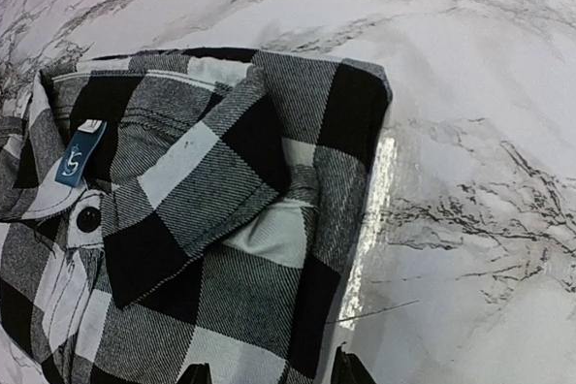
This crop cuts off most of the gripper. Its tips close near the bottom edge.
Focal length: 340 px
For the next grasp on the black-and-white checked shirt at (197, 245), shift left or shift right? Return JSON.
Answer: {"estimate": "left"}
What about the small teal label at (83, 144), within 9 centimeters of the jaw tips? Return JSON.
Answer: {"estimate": false}
How much up-down offset separates the black-and-white checked shirt at (197, 245) from the TCP's approach line in the tool frame, in centimeters? Return JSON. Positive means down.
Answer: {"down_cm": -2.6}
Suppose you drive the end effector forward by 2.4 centimeters. Would you still come up short of the black-and-white checked shirt at (197, 245)? Return JSON.
Answer: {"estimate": true}
